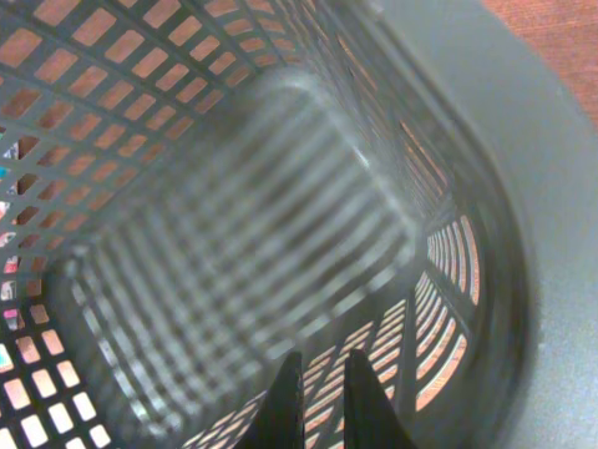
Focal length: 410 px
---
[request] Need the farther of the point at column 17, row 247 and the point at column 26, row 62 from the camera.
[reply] The point at column 17, row 247.
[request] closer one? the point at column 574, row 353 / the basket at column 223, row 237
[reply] The point at column 574, row 353.
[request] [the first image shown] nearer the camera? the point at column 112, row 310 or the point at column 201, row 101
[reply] The point at column 201, row 101.
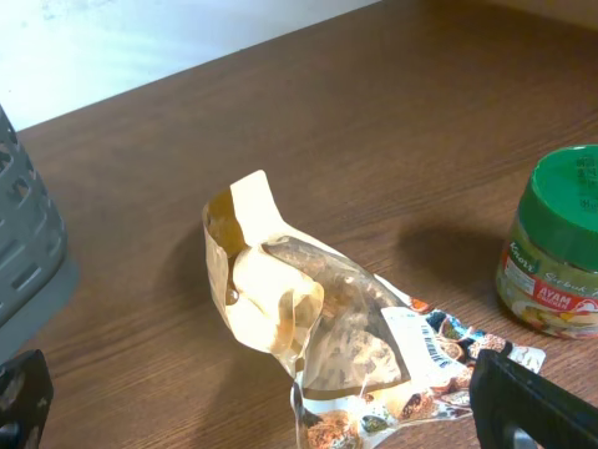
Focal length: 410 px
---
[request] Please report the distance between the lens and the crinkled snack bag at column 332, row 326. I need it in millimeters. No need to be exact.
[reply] 209 millimeters.
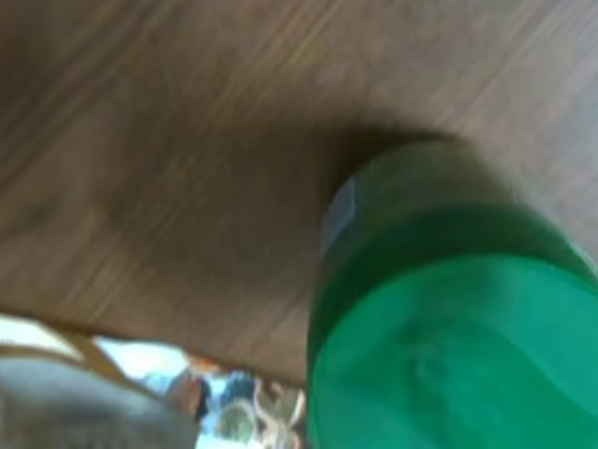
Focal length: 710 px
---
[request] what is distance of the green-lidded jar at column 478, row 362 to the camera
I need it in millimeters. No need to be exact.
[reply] 130 millimeters.
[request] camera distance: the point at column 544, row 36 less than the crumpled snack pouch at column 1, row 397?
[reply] Yes.
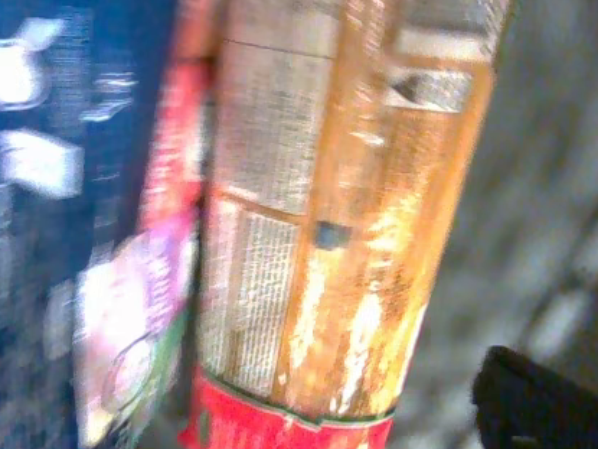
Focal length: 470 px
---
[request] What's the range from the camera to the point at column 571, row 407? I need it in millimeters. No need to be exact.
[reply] 78 millimeters.
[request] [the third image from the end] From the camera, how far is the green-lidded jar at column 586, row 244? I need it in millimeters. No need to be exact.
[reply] 187 millimeters.
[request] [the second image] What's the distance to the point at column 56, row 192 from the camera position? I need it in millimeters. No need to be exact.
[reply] 402 millimeters.
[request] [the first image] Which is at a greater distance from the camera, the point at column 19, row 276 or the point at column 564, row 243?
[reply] The point at column 19, row 276.
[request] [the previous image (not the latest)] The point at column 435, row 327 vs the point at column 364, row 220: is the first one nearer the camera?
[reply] Yes.
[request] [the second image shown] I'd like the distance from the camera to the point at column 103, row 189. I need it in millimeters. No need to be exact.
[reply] 392 millimeters.
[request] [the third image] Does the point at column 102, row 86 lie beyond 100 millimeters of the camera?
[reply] Yes.
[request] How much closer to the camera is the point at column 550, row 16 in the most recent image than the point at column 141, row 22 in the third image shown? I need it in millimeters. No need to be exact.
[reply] 51 millimeters.
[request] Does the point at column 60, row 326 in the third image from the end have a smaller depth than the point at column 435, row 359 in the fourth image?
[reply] No.
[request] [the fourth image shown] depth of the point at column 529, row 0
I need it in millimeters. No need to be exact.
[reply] 142 millimeters.
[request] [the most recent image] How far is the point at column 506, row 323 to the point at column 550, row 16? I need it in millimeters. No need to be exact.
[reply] 106 millimeters.
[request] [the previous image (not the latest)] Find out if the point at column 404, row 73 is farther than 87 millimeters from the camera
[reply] Yes.
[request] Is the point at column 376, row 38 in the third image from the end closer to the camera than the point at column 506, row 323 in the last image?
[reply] No.
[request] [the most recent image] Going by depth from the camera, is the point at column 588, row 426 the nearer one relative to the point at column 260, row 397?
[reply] Yes.
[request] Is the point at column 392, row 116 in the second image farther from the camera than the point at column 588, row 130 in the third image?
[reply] Yes.
